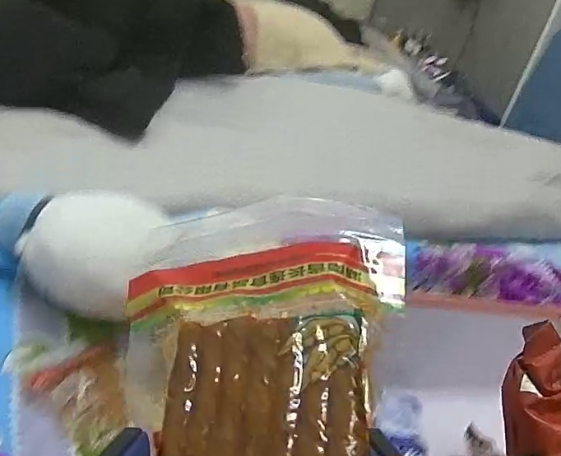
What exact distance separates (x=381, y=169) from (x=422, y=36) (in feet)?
5.281

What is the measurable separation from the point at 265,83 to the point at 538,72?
1.344 metres

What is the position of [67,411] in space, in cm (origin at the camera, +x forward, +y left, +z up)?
(44.0, 16.4, -13.9)

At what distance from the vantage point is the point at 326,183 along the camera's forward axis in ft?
2.612

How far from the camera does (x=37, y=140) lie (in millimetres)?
685

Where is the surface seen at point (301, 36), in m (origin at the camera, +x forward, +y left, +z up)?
(1.299, -0.048, 0.417)

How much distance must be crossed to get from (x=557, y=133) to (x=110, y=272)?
71.46 inches

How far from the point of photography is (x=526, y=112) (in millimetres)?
2028

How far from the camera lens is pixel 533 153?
46.77 inches

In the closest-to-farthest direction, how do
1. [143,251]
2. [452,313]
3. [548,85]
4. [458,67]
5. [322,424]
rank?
[322,424] → [143,251] → [452,313] → [548,85] → [458,67]

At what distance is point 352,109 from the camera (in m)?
1.066

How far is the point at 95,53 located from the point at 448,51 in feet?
5.947

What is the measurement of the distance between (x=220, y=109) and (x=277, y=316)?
0.800 metres

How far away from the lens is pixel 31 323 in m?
0.508

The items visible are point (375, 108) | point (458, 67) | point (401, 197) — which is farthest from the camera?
point (458, 67)

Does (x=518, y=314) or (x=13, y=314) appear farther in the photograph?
(x=518, y=314)

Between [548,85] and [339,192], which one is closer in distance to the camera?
[339,192]

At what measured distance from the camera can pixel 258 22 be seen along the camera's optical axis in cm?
126.1

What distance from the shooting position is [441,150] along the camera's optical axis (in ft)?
3.446

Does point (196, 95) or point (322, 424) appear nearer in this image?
point (322, 424)

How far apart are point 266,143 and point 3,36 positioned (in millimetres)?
387

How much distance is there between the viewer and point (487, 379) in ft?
2.079

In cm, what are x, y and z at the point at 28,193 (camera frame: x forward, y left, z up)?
(54.2, 23.4, 3.6)
